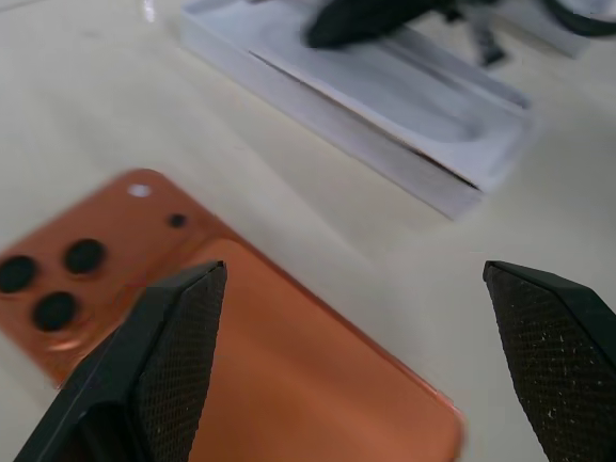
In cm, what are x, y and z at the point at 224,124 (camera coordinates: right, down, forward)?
(-4.2, -5.4, 21.4)

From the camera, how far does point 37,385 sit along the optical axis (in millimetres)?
135

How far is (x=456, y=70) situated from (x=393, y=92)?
45 millimetres

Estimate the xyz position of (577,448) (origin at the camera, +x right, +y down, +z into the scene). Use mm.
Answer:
(43, 35, 65)

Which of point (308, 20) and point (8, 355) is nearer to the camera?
point (8, 355)

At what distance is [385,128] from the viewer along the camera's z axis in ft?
0.667

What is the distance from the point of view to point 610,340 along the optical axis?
0.205ft

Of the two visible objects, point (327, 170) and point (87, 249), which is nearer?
point (87, 249)

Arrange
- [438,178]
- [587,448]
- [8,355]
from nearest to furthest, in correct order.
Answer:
[587,448] < [8,355] < [438,178]

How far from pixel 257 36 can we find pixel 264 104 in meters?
0.050

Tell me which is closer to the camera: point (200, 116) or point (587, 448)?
point (587, 448)

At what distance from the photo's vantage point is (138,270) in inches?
6.06

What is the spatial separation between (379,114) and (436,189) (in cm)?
5.1

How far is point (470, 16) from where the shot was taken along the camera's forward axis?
0.216m

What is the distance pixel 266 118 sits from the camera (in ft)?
0.723

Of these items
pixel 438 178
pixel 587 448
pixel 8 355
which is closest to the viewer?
pixel 587 448

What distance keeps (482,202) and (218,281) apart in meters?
0.158

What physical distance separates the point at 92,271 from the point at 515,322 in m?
0.136

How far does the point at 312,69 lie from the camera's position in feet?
0.770

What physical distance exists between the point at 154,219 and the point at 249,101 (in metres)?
0.091

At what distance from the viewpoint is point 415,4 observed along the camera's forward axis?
220mm

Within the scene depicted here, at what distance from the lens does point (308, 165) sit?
0.683ft

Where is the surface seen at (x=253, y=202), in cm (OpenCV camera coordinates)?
(-2.4, -1.3, 19.1)
